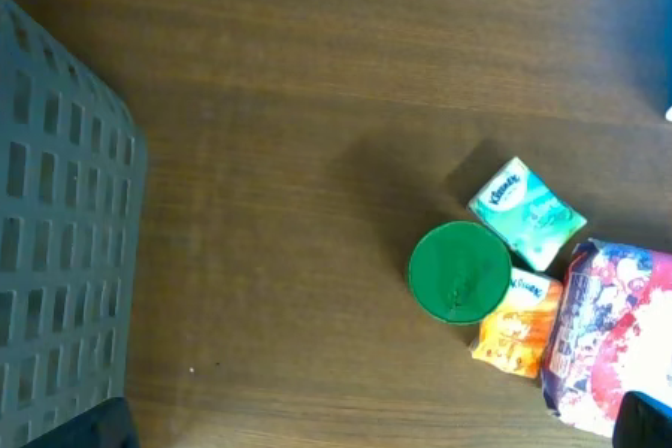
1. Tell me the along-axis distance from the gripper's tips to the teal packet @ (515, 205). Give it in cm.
26.8 cm
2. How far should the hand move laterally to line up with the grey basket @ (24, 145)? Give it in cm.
Left: 18.4 cm
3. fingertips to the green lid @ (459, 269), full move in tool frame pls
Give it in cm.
Right: 5.0 cm, down: 7.5 cm and forward: 20.2 cm
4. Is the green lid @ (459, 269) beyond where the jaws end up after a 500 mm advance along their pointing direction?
No
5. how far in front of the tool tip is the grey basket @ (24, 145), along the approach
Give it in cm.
17.6 cm
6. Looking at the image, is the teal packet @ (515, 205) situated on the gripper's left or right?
Right
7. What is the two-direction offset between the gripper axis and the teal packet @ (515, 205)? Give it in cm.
Right: 10.1 cm and down: 5.6 cm
